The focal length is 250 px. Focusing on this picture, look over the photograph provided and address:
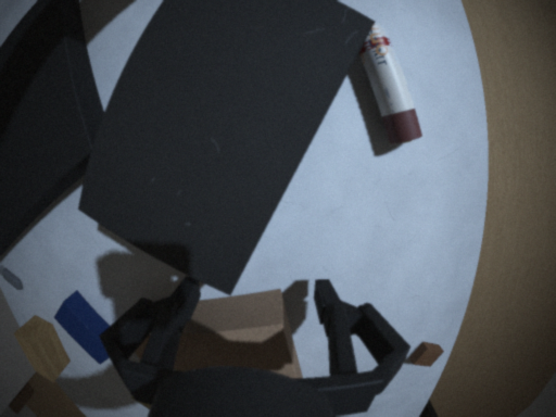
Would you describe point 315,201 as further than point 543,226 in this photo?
No

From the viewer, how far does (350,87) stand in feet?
0.432

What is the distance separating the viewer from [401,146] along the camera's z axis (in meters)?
0.140

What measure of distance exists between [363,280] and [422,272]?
50 millimetres

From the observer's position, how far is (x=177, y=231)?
0.097 meters

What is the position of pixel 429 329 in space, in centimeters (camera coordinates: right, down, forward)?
(13.8, 11.0, 17.7)

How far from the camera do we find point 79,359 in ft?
0.623

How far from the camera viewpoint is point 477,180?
0.145 m

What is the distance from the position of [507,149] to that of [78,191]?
1322mm

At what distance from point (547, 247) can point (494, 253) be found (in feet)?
2.136

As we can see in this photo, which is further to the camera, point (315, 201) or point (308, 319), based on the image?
point (308, 319)

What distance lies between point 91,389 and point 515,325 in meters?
2.116

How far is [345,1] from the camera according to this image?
0.383 ft

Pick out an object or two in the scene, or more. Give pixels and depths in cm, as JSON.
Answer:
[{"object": "box", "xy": [238, 335], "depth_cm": 12.5}, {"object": "plug", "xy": [11, 278], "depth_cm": 15.6}, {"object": "battery", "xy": [390, 87], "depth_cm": 11.3}, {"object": "block", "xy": [83, 325], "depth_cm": 14.9}]

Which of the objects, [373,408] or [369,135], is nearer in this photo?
[369,135]

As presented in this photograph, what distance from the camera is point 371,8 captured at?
117mm

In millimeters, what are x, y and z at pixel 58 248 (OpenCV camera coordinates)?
(-194, 35, 155)

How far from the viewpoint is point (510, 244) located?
2.749 ft
